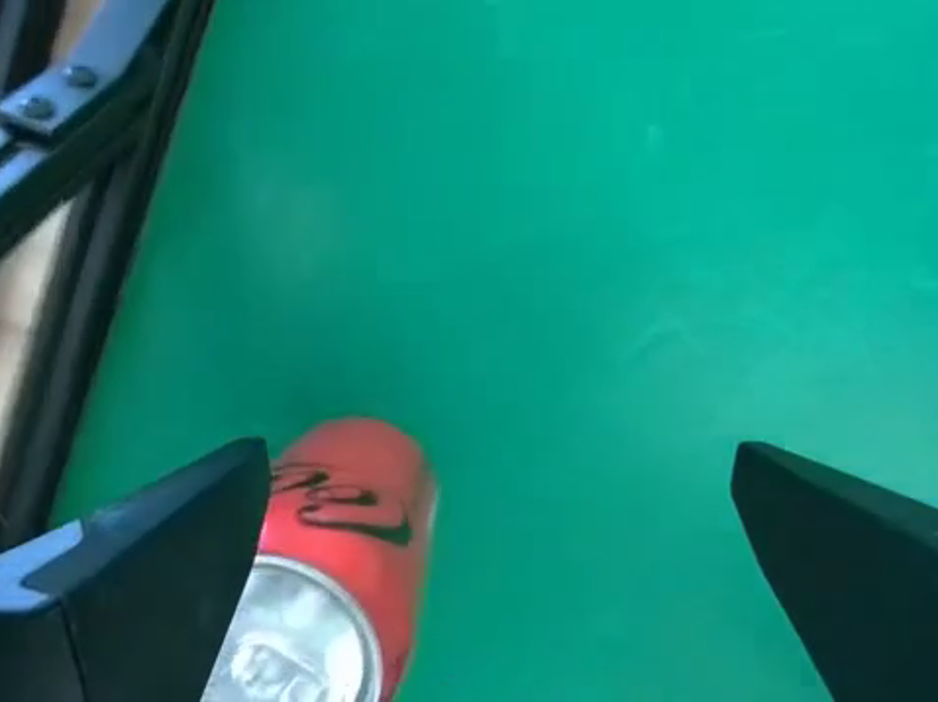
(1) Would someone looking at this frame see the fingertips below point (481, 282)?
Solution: Yes.
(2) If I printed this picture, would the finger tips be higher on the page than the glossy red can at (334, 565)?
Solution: Yes.
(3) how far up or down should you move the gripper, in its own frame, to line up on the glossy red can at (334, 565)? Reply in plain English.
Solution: The up/down move of the end effector in its own frame that lines it up with the glossy red can at (334, 565) is 3.9 centimeters down.
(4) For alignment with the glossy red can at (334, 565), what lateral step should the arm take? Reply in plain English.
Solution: Centering the tool tip on the glossy red can at (334, 565) calls for a sideways translation of 3.5 centimeters to the left.
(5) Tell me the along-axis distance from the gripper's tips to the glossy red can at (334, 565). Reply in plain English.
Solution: For the fingertips to be even with the glossy red can at (334, 565), the arm must advance 2.3 centimeters.
